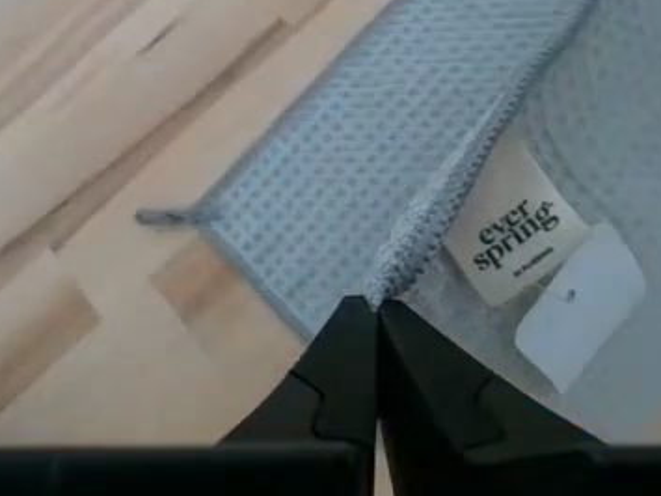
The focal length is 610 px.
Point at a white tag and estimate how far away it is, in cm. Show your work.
Pixel: (589, 299)
Opposite edges: (536, 364), (629, 250)
Size in the image = √((629 − 536)² + (364 − 250)²) = 147 px
True size ≈ 5.9 cm
Depth = focal length × true size / size in the image = 610 × 5.9 / 147 = 24.5 cm
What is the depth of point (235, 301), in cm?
26.7
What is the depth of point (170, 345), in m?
0.27
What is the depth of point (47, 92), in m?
0.30
